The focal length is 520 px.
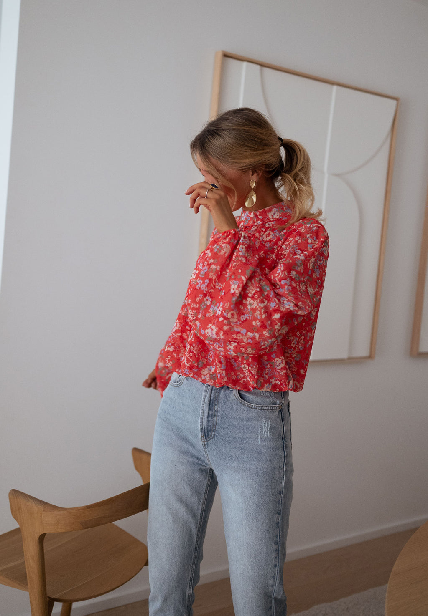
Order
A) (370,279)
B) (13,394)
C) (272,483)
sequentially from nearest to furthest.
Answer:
(272,483), (13,394), (370,279)

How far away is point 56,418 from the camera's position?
1.86 meters

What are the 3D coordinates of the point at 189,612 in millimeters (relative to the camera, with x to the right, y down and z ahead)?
(-62, 784, 1335)

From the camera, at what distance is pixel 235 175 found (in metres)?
1.28

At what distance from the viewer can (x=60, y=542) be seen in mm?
1534

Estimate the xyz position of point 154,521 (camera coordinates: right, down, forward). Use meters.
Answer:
(-0.15, 0.54, 1.30)

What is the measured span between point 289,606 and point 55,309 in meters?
1.50

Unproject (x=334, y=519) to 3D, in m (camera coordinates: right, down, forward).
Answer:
(0.60, 1.05, 2.58)

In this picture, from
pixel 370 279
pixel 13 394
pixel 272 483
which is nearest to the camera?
pixel 272 483

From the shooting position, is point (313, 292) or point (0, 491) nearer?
point (313, 292)

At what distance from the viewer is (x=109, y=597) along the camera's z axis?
2.02 meters

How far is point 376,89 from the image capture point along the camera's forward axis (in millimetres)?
2410

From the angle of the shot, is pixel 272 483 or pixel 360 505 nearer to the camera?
pixel 272 483

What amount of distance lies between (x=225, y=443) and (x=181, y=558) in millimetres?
349

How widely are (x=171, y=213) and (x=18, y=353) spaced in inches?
29.8

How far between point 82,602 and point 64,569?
0.69 meters

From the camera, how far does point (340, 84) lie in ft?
7.43

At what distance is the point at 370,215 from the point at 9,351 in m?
1.68

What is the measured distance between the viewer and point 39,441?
6.02 ft

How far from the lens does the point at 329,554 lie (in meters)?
2.52

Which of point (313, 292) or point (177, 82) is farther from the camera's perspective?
point (177, 82)

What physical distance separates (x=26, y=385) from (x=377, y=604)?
1654 millimetres

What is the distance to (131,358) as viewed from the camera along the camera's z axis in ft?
6.49
